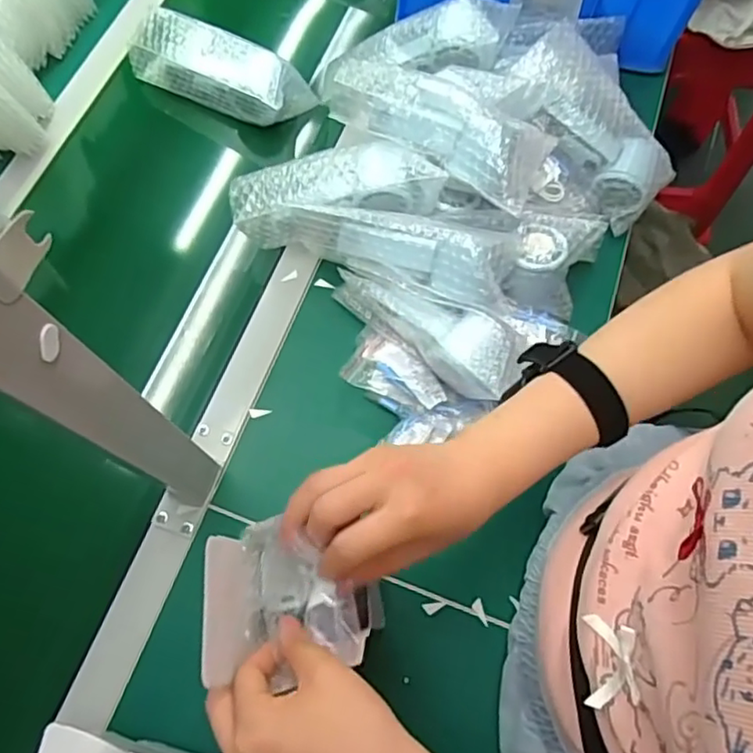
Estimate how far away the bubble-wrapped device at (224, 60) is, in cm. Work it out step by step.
Edges: (137, 33), (316, 106)
True size ≈ 22.8 cm
Apparent size = sqrt((316 - 137)^2 + (106 - 33)^2) = 193 px
Focal length ≈ 610 px
Depth = focal length * true size / apparent size = 610 * 22.8 / 193 = 72.1 cm
